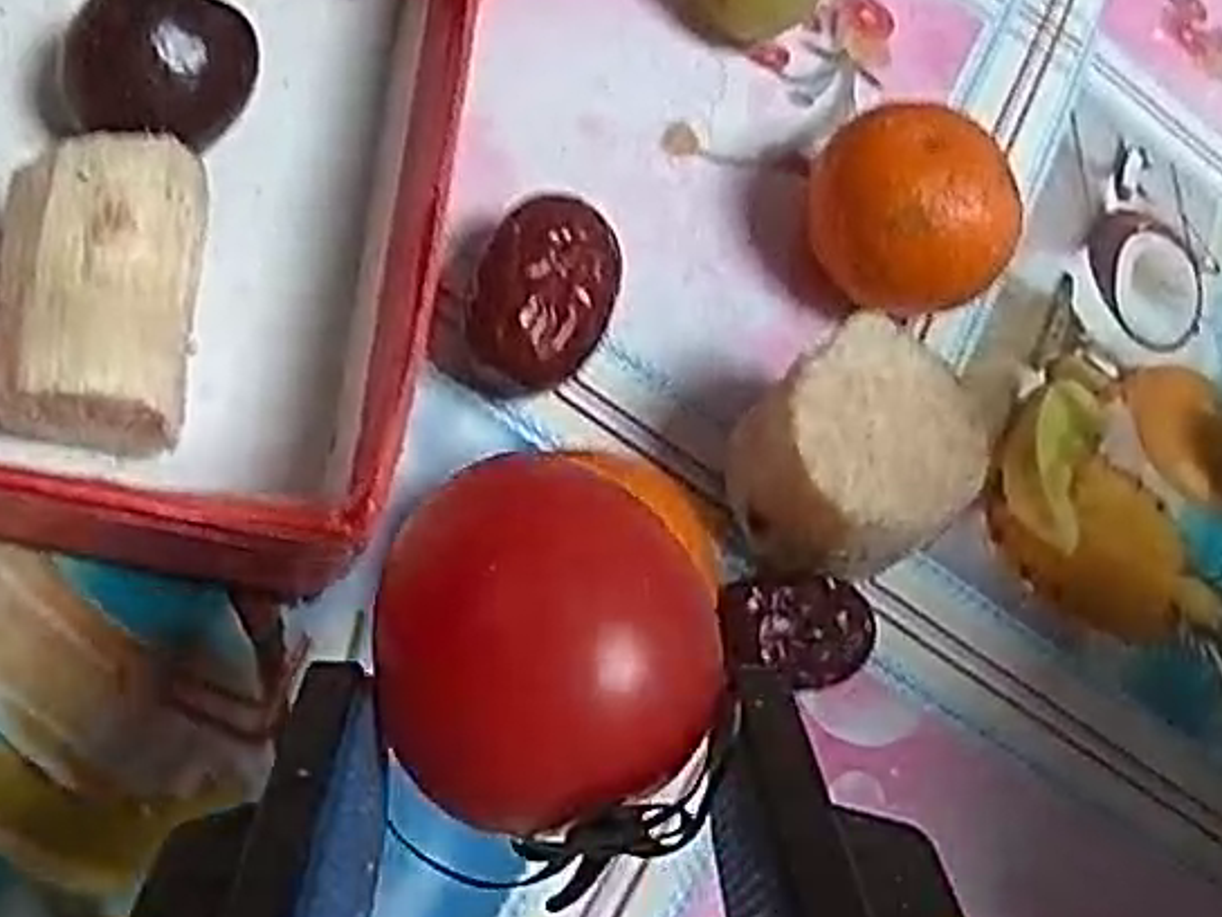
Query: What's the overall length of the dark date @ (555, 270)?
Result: About 30 mm.
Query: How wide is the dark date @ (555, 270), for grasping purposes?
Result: About 20 mm.
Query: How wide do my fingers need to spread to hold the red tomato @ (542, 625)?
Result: About 28 mm.
